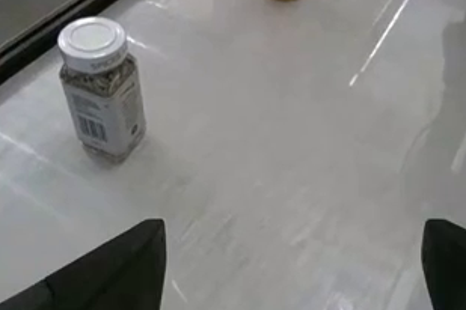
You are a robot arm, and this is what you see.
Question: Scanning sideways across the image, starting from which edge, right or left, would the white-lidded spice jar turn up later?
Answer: right

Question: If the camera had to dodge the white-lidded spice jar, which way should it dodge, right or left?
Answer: right

